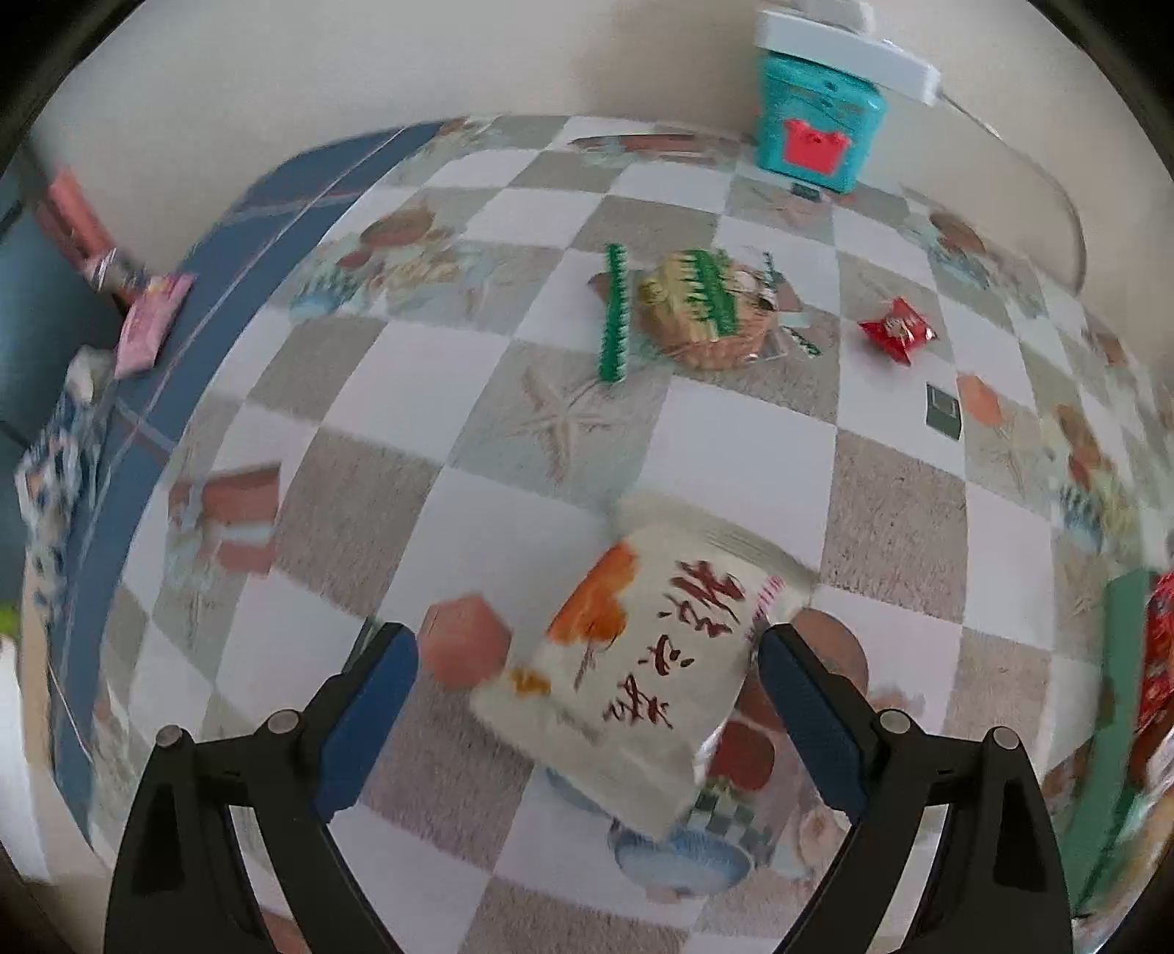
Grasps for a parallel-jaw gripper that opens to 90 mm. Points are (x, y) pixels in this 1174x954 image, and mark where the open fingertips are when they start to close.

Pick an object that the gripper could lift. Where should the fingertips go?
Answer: [[860, 304], [930, 374]]

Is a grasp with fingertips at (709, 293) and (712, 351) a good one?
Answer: No

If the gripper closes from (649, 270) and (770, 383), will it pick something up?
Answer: Yes

